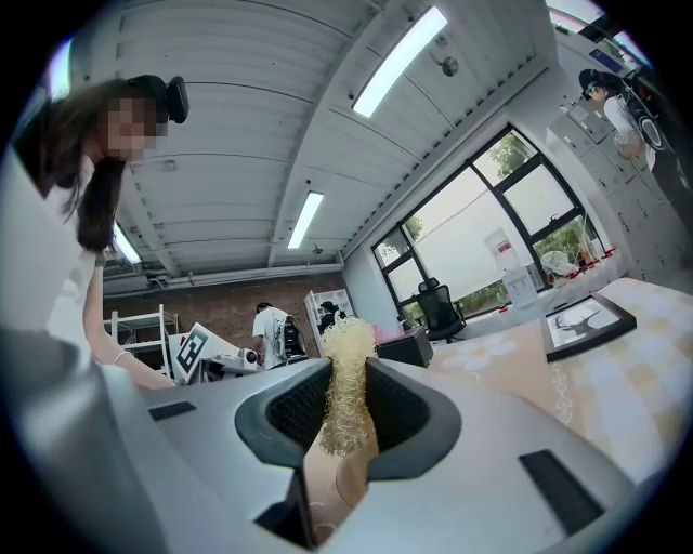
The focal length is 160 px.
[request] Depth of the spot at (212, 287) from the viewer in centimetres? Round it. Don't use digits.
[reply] two hundred eighty centimetres
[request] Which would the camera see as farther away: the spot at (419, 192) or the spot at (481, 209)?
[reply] the spot at (419, 192)
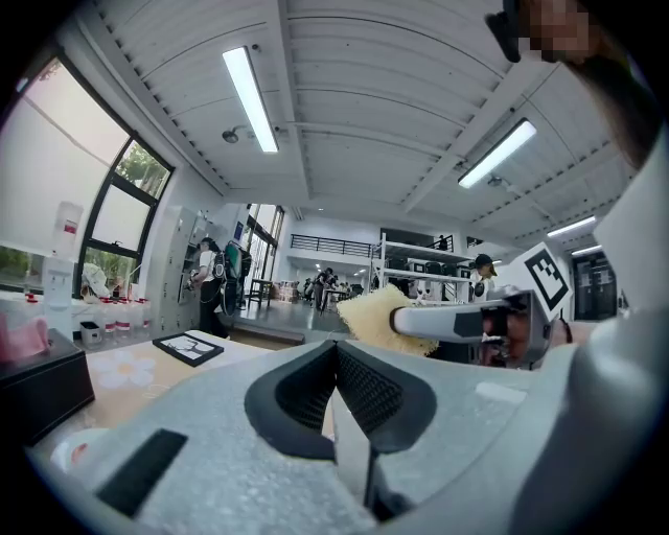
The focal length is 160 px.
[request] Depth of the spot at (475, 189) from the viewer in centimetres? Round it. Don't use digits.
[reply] two hundred twelve centimetres
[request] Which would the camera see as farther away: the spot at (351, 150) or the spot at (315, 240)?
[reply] the spot at (315, 240)
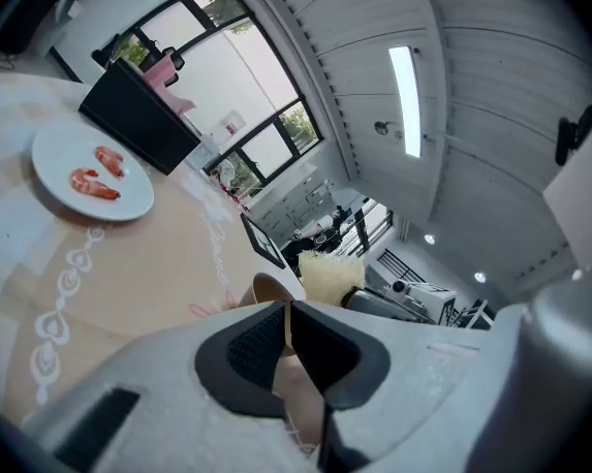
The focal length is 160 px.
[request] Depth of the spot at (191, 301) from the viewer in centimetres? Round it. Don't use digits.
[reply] thirteen centimetres
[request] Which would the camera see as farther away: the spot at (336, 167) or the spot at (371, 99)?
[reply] the spot at (336, 167)
